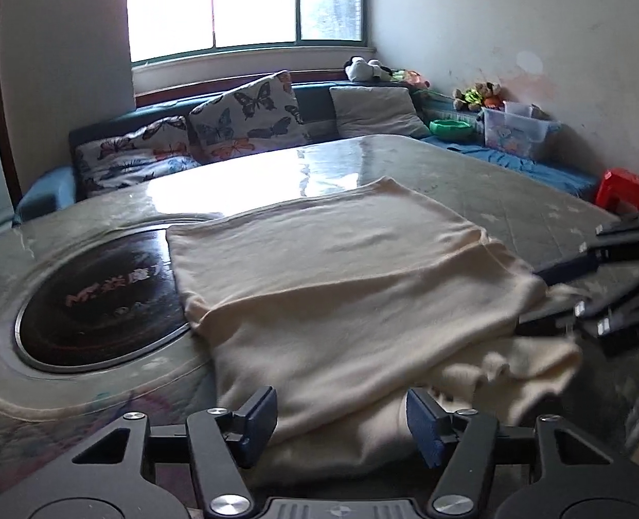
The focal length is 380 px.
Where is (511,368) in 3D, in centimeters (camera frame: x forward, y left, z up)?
(18.5, -10.6, -5.8)

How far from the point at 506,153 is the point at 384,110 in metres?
0.810

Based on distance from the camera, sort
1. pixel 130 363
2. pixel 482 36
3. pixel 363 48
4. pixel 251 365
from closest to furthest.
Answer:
1. pixel 251 365
2. pixel 130 363
3. pixel 482 36
4. pixel 363 48

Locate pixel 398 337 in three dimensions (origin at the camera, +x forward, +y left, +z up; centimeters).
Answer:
(21.8, -4.7, -4.5)

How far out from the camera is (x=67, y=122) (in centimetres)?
163.7

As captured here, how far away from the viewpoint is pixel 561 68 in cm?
166.1

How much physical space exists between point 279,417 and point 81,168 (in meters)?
1.913

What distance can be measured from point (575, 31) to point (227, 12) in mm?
2364

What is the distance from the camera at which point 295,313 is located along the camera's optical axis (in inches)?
9.12

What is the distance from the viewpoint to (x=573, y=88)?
5.376 ft

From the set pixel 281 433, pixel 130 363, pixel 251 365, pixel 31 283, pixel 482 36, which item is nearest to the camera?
pixel 281 433

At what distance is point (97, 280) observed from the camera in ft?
1.074

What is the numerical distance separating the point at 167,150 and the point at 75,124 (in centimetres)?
59.7

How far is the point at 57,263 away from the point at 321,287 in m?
0.329

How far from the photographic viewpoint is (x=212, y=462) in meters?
0.076

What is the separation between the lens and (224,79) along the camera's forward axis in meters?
2.309

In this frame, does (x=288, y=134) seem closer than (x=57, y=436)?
No

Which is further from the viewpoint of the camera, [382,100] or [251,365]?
[382,100]

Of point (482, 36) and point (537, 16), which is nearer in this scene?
point (537, 16)

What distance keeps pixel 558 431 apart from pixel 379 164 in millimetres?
555

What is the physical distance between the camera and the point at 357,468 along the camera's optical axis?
14.7cm

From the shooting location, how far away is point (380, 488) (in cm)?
14.4

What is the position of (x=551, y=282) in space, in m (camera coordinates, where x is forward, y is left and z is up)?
(0.250, -0.175, -0.013)
